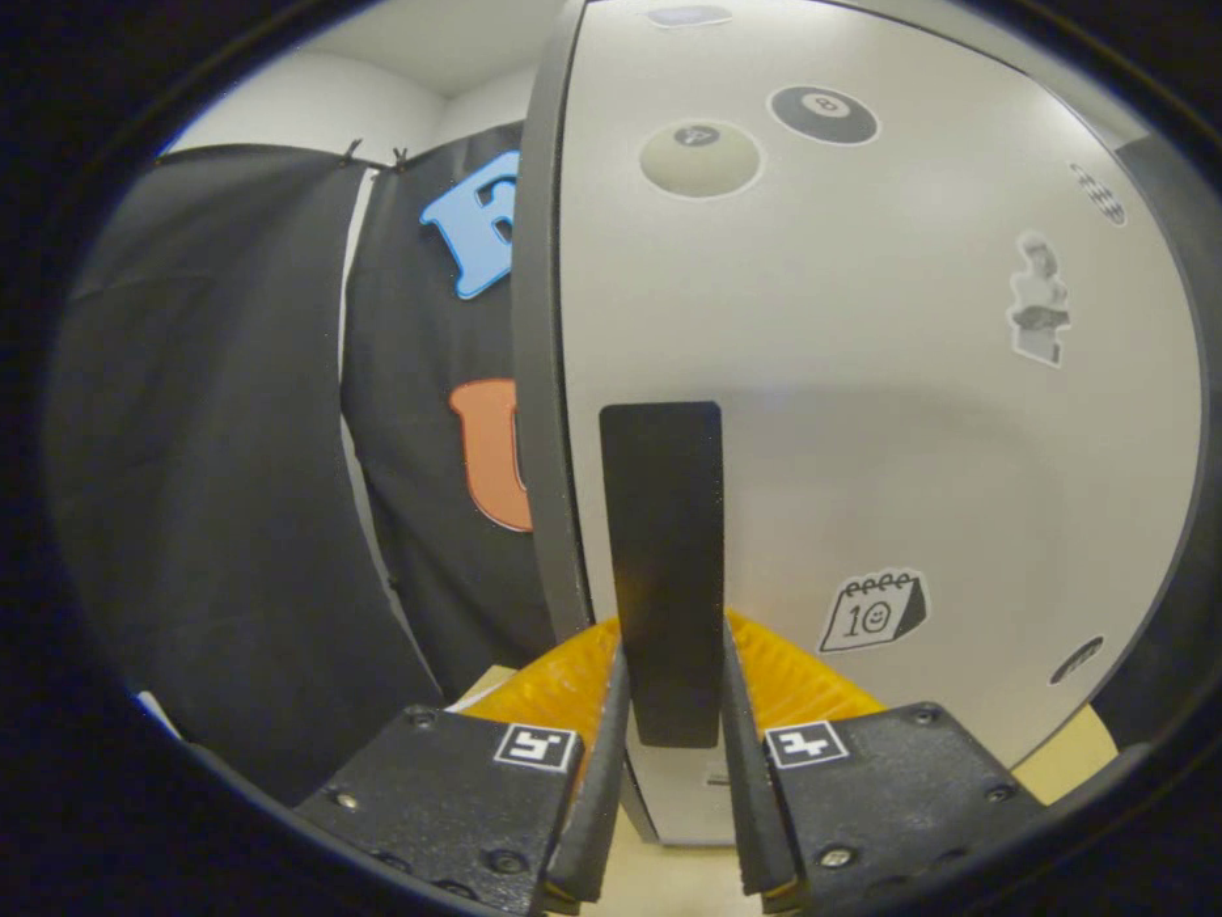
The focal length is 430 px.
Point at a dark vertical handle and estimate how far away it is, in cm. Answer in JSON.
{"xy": [663, 436], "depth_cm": 10.7}
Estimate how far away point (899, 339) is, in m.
0.13
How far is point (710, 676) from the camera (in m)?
0.12
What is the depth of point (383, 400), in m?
0.72
